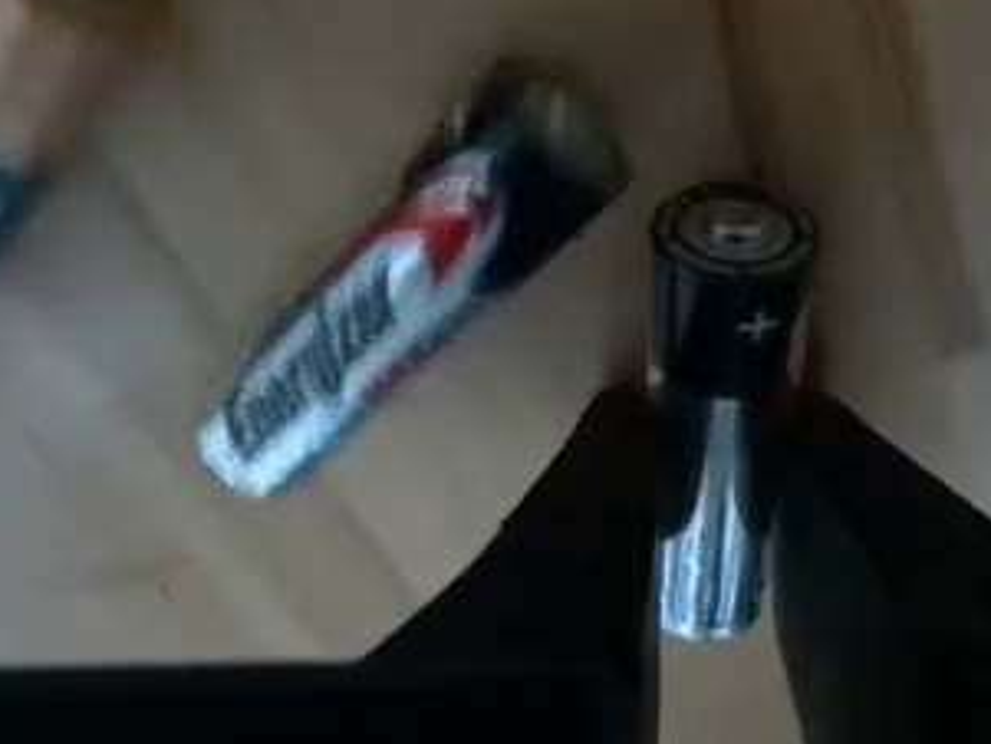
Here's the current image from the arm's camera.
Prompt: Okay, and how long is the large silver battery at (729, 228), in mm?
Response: 46 mm

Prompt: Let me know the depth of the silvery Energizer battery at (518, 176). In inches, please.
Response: 3.6 in

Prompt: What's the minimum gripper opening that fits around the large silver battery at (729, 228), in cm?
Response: 1.1 cm

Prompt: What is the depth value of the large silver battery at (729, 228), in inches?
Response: 3.7 in

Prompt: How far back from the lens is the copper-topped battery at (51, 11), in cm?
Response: 8.6 cm

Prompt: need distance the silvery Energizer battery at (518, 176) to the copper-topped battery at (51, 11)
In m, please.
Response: 0.040 m

